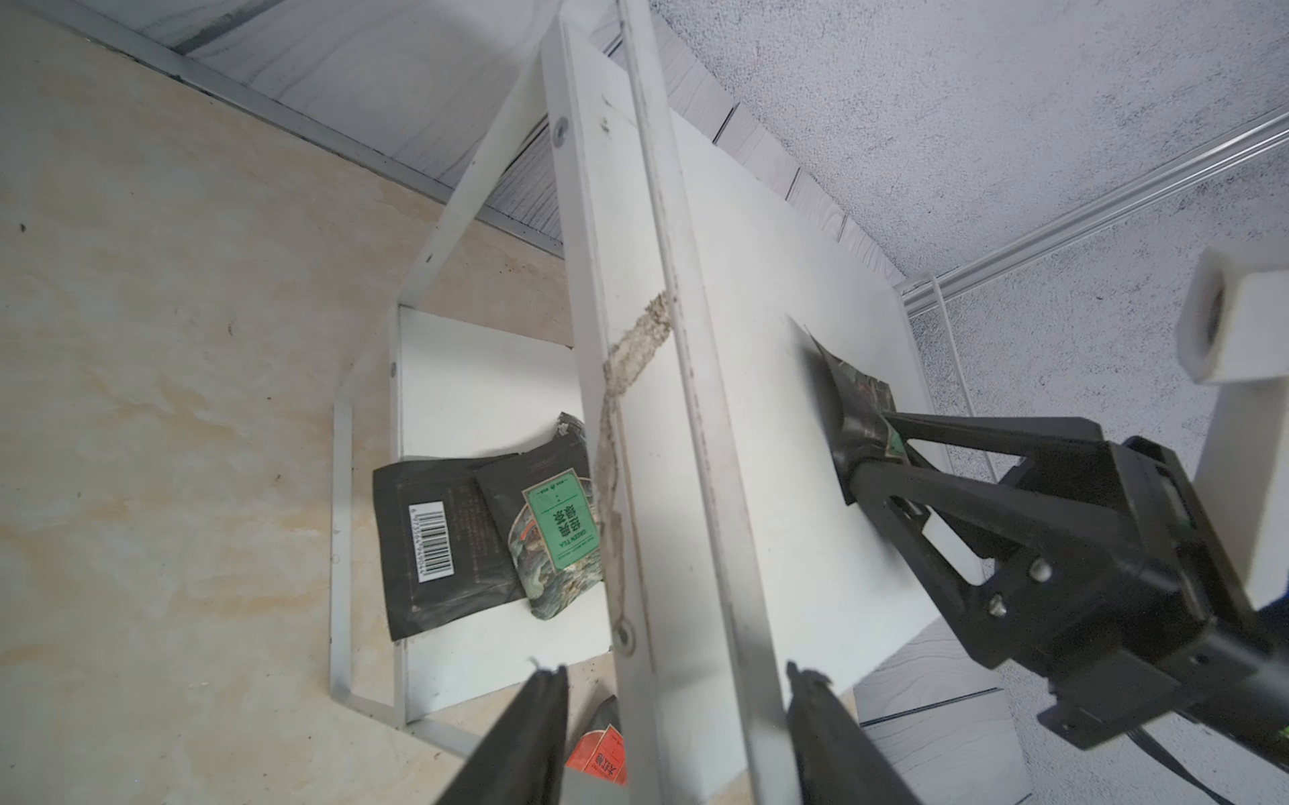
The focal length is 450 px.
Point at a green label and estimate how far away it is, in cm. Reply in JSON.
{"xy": [557, 501], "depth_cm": 27.0}
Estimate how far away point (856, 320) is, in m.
0.236
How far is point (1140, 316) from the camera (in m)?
0.608
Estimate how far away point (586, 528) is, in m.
0.279
